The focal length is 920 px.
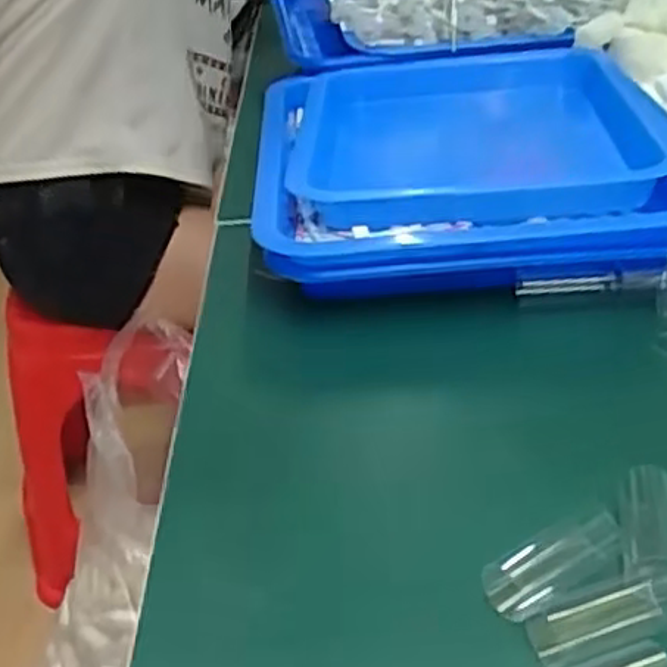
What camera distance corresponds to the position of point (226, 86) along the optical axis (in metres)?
1.170

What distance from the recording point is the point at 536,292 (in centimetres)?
49.6

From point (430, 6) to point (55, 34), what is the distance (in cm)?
46.2

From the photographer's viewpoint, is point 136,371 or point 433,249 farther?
point 136,371

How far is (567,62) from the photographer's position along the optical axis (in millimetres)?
728

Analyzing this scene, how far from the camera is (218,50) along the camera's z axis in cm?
112.3

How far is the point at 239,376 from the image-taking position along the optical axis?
455mm

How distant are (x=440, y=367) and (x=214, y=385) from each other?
0.111 meters

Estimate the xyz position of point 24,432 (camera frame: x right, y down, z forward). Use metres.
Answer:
(-0.408, 0.130, 1.225)

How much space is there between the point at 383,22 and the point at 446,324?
41.0 centimetres

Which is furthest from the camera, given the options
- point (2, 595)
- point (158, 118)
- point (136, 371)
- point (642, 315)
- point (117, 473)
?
point (2, 595)

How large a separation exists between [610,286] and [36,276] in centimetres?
79.1

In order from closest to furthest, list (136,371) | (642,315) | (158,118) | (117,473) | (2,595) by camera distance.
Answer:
(642,315) < (117,473) < (158,118) < (136,371) < (2,595)

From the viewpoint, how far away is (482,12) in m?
0.778

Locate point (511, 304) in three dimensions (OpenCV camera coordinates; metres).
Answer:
(0.095, -0.016, 0.492)

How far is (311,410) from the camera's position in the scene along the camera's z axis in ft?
1.446

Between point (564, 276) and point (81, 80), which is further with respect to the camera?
point (81, 80)

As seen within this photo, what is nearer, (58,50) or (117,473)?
(117,473)

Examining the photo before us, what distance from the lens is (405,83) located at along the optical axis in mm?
740

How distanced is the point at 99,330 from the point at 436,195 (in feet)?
2.305

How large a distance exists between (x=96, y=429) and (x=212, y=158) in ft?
1.142

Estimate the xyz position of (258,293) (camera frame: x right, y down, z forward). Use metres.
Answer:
(-0.041, -0.022, 0.509)

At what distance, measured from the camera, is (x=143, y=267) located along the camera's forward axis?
3.367ft
